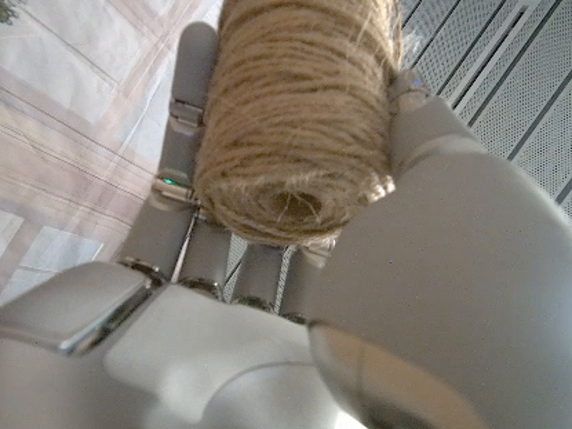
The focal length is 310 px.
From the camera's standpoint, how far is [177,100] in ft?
0.342

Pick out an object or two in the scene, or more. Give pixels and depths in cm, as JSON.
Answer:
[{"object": "wound twine", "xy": [302, 98], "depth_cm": 8.6}]

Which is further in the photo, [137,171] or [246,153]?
[137,171]

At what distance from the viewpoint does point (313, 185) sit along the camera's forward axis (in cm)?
8.7

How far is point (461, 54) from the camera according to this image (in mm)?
1448

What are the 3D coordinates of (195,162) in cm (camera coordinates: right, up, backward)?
(-3.1, 1.6, -10.5)

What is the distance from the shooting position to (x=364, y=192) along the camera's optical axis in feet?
0.297

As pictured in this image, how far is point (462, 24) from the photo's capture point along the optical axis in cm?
149.0

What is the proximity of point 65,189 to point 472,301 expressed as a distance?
2.104 feet

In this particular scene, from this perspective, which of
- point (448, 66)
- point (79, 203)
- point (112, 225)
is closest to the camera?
point (79, 203)

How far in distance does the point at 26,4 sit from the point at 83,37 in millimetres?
66

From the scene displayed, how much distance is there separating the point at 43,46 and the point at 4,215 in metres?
0.258

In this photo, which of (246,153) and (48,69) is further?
(48,69)

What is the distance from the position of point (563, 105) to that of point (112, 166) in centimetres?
149.2

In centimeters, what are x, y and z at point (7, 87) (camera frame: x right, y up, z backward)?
(-39.0, 16.3, -42.9)

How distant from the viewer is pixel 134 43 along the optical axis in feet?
1.635

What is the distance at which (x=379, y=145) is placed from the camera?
0.091 meters

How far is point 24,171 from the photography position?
0.484 m
